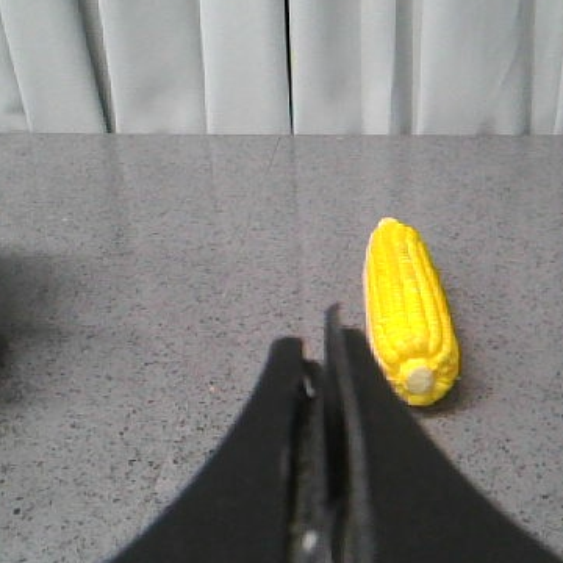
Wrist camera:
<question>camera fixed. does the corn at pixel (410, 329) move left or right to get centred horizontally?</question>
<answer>left</answer>
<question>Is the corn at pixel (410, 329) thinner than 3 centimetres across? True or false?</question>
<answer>false</answer>
